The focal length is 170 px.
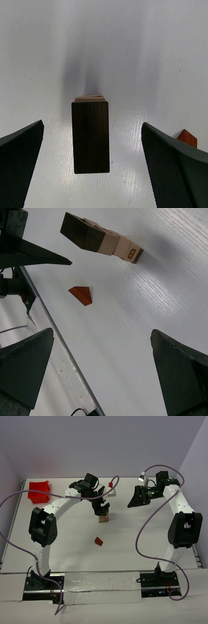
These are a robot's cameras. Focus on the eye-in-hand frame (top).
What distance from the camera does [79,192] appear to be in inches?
11.00

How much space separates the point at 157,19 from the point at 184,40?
2.14 inches

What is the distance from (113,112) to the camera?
272mm

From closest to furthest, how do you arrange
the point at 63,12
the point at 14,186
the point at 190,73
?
1. the point at 14,186
2. the point at 63,12
3. the point at 190,73

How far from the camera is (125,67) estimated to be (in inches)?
10.54

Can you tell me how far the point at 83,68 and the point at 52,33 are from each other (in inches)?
2.79

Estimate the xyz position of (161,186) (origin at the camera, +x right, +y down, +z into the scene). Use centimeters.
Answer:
(3.5, 4.9, 10.2)

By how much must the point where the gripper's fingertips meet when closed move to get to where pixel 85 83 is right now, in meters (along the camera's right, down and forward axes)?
(-0.018, -0.050, 0.117)

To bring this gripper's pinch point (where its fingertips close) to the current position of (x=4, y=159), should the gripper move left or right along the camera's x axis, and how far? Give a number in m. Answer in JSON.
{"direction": "left", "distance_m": 0.042}

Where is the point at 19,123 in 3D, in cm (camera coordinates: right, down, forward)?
(-13.4, 3.1, 26.4)

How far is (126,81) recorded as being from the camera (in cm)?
27.0

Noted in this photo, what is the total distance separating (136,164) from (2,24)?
0.305m

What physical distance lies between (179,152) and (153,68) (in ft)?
0.677

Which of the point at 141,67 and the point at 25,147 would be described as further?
the point at 141,67

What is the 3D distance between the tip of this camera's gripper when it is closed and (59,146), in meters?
0.145

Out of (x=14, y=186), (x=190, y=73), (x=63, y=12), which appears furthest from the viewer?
(x=190, y=73)

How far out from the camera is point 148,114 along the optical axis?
27.6 centimetres

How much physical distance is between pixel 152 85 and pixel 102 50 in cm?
9.7

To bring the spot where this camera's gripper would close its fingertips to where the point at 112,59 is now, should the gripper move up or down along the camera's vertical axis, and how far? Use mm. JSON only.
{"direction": "up", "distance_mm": 88}

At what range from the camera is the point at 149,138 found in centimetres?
12.7

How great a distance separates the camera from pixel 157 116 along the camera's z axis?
0.278m

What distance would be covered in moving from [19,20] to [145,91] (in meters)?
0.224

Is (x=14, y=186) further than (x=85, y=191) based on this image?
No

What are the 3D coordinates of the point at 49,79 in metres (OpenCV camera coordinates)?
(-0.085, -0.037, 0.262)

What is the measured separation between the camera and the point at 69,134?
0.888 ft

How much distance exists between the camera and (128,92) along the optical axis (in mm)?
271

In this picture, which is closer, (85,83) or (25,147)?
(25,147)
